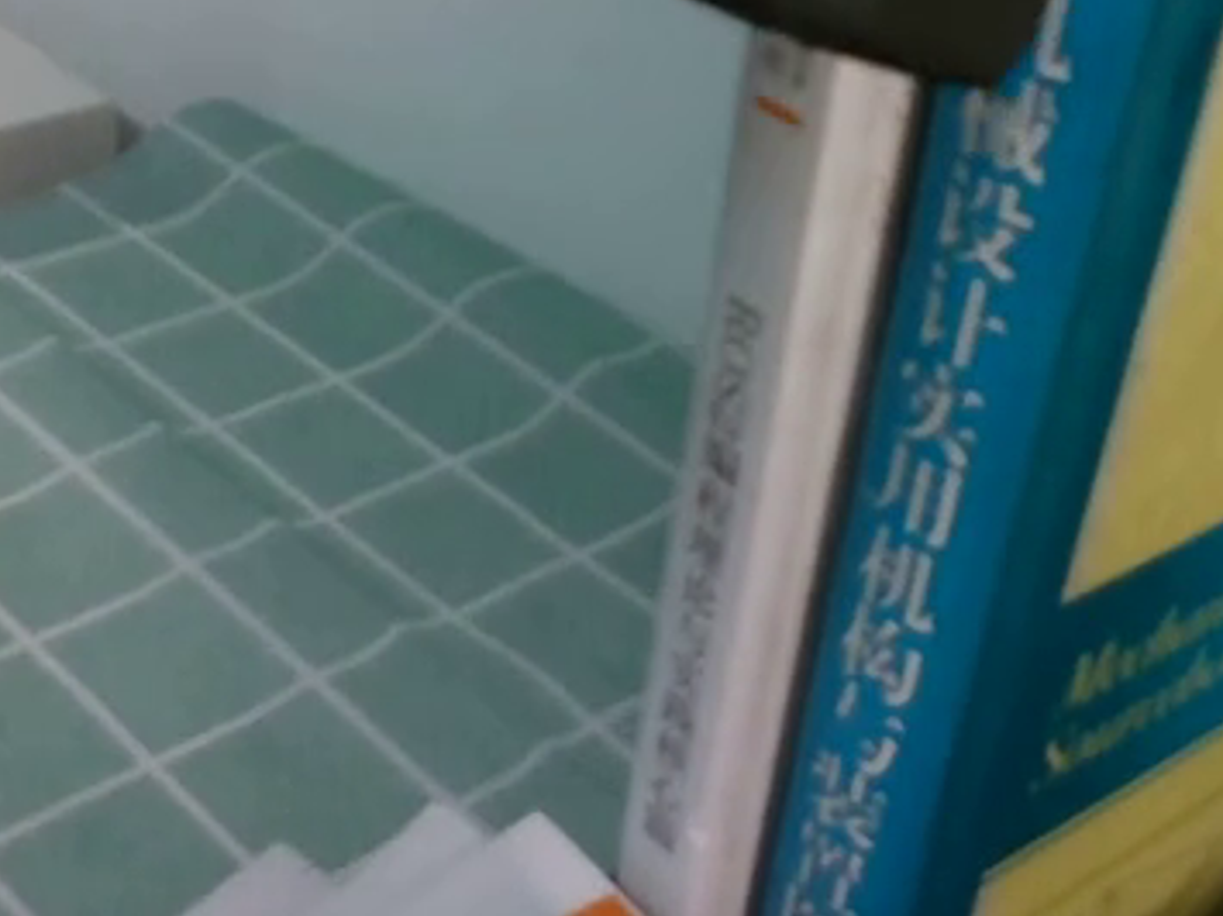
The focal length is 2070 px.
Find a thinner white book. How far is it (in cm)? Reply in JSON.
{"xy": [825, 122], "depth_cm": 19.5}
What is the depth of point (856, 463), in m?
0.224
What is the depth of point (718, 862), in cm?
25.2
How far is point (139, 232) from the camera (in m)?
0.626
